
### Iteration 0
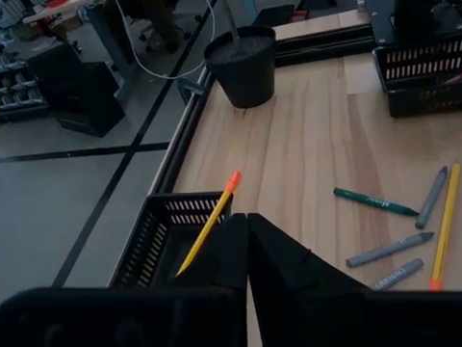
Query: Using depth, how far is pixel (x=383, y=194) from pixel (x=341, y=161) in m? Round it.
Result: approximately 0.07 m
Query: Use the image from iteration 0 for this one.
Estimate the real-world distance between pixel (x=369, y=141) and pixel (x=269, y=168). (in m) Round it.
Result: approximately 0.13 m

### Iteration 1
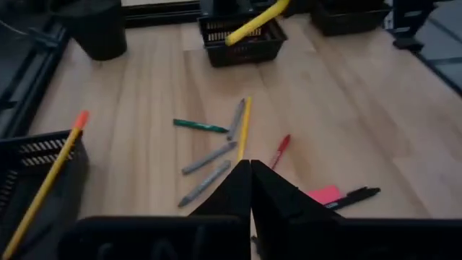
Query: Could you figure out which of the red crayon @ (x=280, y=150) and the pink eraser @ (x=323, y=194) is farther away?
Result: the red crayon
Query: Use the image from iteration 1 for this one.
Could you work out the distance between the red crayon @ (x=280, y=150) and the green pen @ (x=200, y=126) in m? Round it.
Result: approximately 0.13 m
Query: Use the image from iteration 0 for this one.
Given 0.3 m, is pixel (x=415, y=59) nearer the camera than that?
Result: no
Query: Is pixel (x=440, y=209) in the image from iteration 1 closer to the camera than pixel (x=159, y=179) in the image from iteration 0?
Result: yes
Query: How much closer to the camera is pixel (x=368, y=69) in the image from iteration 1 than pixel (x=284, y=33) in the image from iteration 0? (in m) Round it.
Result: 0.23 m
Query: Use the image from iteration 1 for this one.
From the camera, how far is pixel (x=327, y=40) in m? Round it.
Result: approximately 0.52 m
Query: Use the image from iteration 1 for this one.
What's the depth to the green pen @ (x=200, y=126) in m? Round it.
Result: approximately 0.36 m
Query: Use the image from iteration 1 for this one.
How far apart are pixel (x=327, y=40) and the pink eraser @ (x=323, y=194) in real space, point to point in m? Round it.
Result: approximately 0.38 m
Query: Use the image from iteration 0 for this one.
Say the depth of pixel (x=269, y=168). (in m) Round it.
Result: approximately 0.43 m
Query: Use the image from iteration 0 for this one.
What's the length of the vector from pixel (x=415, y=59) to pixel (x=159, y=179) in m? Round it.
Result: approximately 0.41 m
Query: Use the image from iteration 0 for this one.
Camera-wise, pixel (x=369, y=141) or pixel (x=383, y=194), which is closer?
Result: pixel (x=383, y=194)
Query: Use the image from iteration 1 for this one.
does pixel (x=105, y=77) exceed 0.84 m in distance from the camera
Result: no
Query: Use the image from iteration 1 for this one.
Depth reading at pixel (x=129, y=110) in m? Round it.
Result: approximately 0.38 m
